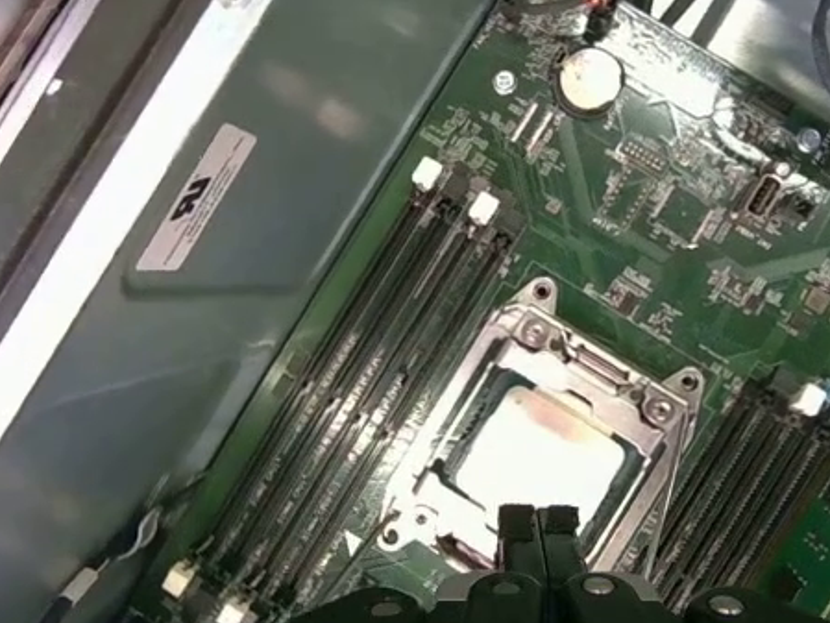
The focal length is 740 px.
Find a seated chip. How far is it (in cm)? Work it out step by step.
Pixel: (540, 422)
Opposite edges: (439, 398), (641, 520)
Size in the image = √((641 - 439)² + (520 - 398)²) = 236 px
True size ≈ 7.6 cm
Depth = focal length × true size / size in the image = 740 × 7.6 / 236 = 23.8 cm
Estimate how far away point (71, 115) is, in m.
0.092
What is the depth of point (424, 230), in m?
0.239
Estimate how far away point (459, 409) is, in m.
0.236
